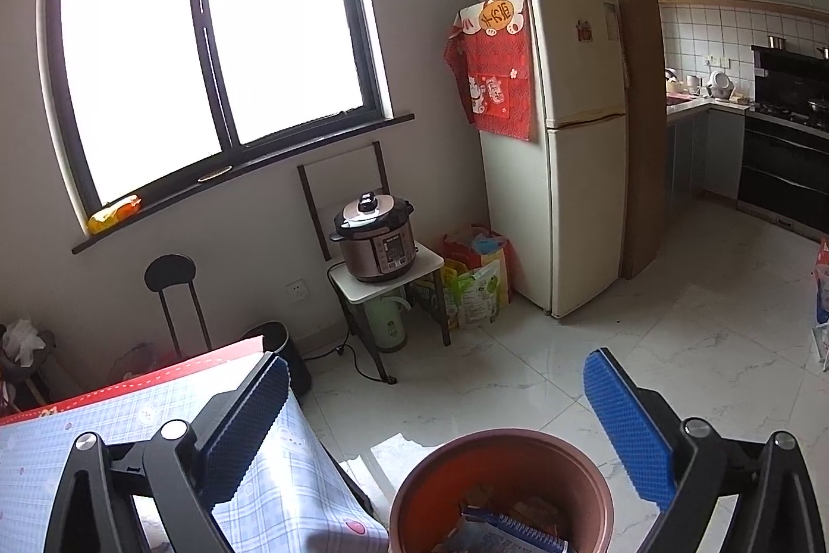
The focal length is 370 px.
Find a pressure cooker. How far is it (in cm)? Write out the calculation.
Location: (377, 236)
Edge pixels: (370, 191), (376, 282)
Size in the image = sqrt((376 - 370)**2 + (282 - 191)**2) = 91 px
Real size ~ 32.5 cm
Depth = focal length * real size / size in the image = 370 * 32.5 / 91 = 132.1 cm
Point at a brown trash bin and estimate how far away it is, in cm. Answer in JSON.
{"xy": [502, 525], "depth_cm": 35.8}
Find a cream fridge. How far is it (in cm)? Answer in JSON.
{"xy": [561, 150], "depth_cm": 120.9}
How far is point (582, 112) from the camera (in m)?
1.20
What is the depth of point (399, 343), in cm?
158.9
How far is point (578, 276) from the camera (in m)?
1.52
